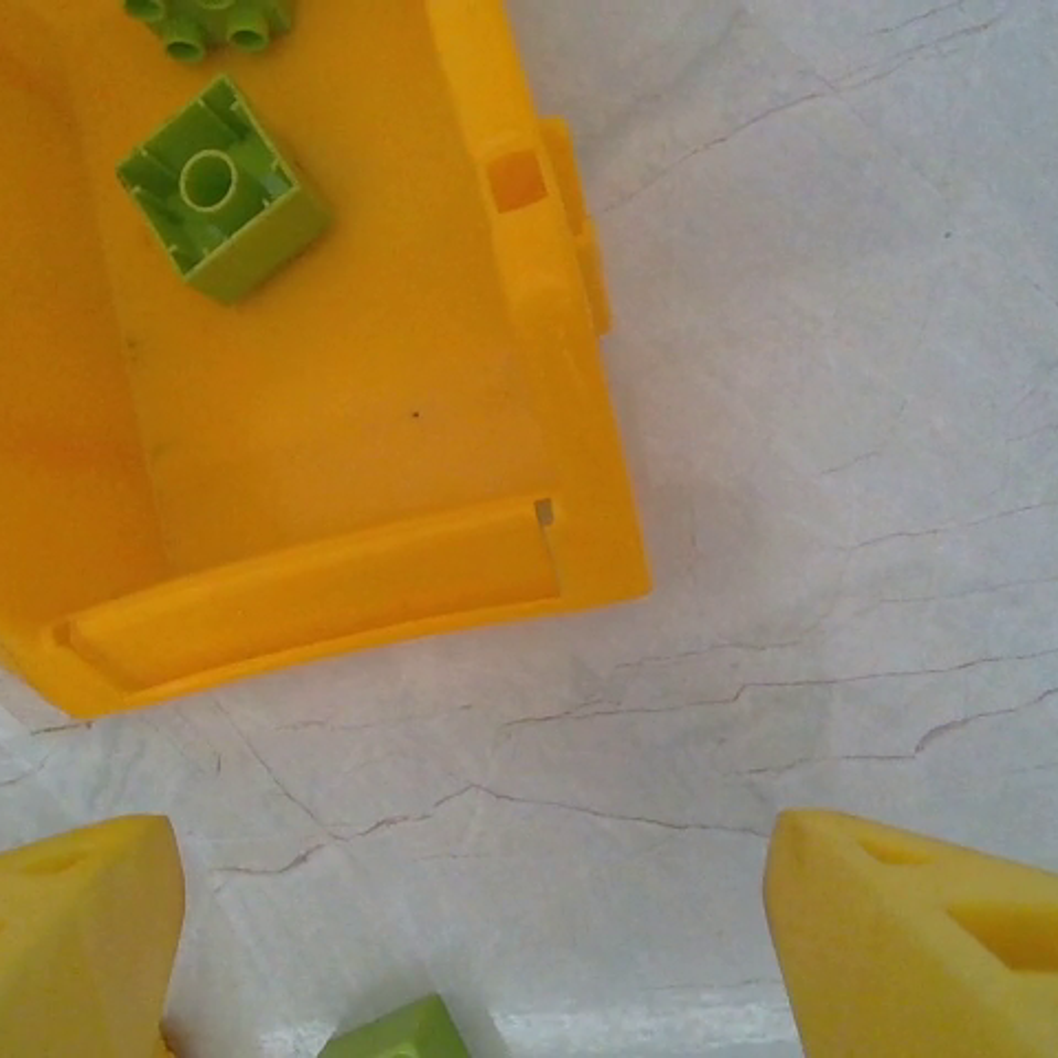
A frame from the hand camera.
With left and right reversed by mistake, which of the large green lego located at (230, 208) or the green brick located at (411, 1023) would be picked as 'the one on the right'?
the large green lego
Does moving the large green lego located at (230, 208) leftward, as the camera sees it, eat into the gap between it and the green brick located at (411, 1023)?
no
